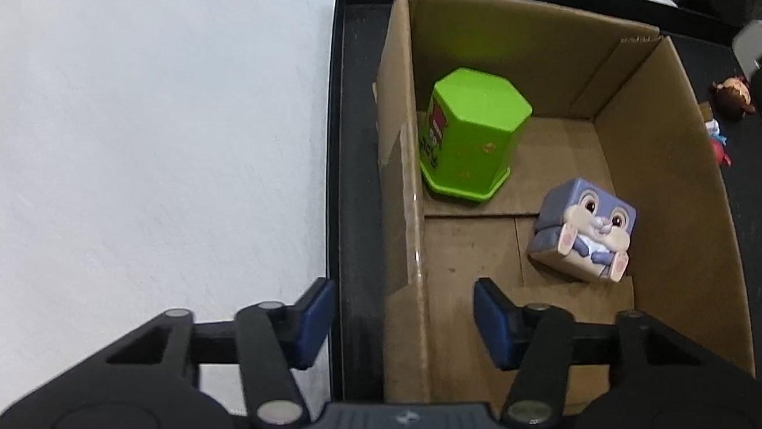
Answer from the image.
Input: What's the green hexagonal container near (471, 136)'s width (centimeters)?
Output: 4.8 cm
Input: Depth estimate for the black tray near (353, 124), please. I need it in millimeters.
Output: 274 mm
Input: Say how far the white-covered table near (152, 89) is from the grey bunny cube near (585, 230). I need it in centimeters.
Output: 31.2 cm
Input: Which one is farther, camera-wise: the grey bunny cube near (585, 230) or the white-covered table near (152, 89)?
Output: The white-covered table
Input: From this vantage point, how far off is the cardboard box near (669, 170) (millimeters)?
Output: 208 mm
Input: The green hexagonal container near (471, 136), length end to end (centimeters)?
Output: 7.2 cm
